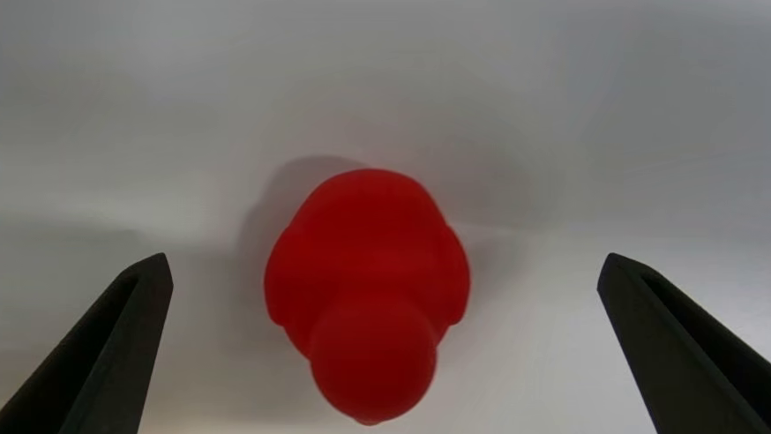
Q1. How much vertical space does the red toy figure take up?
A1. It's 0.039 m tall.

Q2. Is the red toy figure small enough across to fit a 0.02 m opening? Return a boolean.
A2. false

